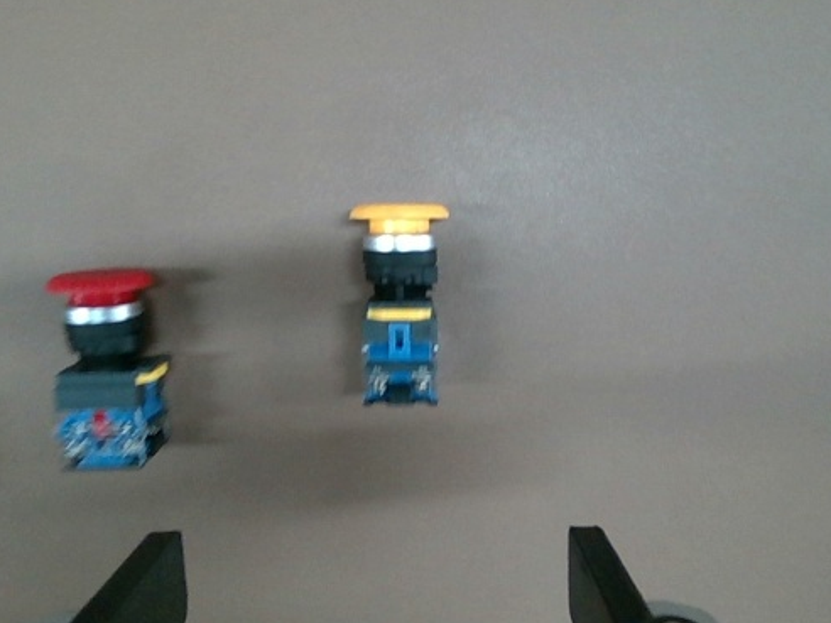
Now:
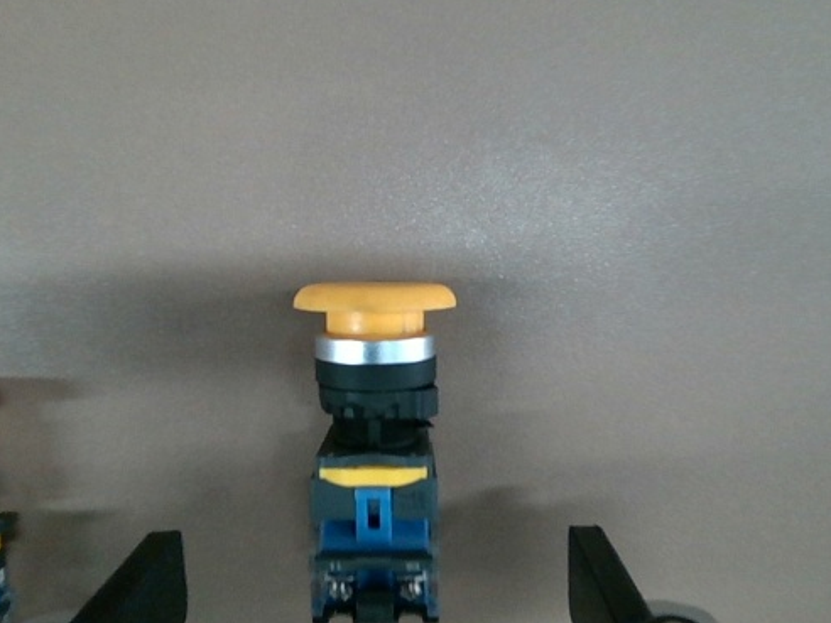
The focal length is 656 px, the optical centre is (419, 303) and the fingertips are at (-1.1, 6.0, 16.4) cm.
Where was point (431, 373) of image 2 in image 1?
[434, 258]
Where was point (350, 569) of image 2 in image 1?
[385, 372]
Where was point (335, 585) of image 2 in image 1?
[376, 383]
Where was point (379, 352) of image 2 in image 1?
[401, 243]
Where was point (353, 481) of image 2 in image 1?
[387, 317]
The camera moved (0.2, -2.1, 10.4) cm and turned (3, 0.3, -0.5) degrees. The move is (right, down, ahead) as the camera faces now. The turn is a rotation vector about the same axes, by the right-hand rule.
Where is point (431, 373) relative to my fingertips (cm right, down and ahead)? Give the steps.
Same point in image 1: (434, 258)
Lens distortion: small
Without the rotation = (434, 258) rotated by (-3, -0.3, 0.5) degrees = (431, 293)
Disparity in y = 293 - 373 = -80 px
Pixels from centre = 293 - 303 = -10 px
Depth = (focal length * move down - pixels from centre * move ahead) / disparity = (656 * (-2.1) - (-10) * 10.4) / (-80) = (-1377.6 - (-104)) / (-80) = -1273.6 / (-80) = 15.9 cm
Right of the camera = (x - centre x) * depth / focal length = (431 - 419) * 15.9 / 656 = 0.3 cm
Down from the camera = (y - centre y) * depth / focal length = (373 - 303) * 15.9 / 656 = 1.7 cm
From the fingertips = (right, down, depth) - fingertips = (0.3, 1.7, 15.9) - (-1.1, 6.0, 16.4) = (1.4, -4.3, -0.5) cm
Would closing now pinch that exact spot? no
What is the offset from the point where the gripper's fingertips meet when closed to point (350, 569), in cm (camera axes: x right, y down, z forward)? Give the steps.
Same point in image 1: (385, 372)
Lens distortion: small
Without the rotation = (385, 372) rotated by (-3, -0.3, 0.5) degrees = (381, 407)
Disparity in y = 407 - 569 = -162 px
Pixels from centre = 407 - 303 = 104 px
Depth = (focal length * move down - pixels from centre * move ahead) / disparity = (656 * (-2.1) - 104 * 10.4) / (-162) = (-1377.6 - 1081.6) / (-162) = -2459.2 / (-162) = 15.2 cm
Right of the camera = (x - centre x) * depth / focal length = (350 - 419) * 15.2 / 656 = -1.6 cm
Down from the camera = (y - centre y) * depth / focal length = (569 - 303) * 15.2 / 656 = 6.2 cm
From the fingertips = (right, down, depth) - fingertips = (-1.6, 6.2, 15.2) - (-1.1, 6.0, 16.4) = (-0.5, 0.2, -1.2) cm
Would closing now pinch that exact spot? yes
